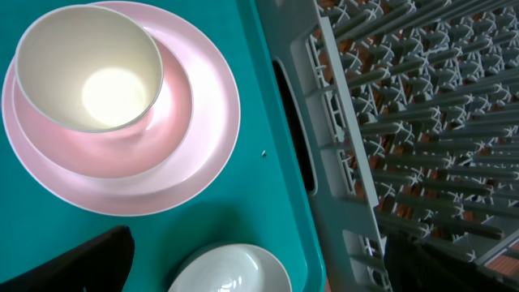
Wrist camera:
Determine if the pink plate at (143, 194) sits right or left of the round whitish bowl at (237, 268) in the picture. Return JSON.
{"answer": "left"}
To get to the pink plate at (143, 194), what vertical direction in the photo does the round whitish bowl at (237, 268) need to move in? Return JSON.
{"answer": "up"}
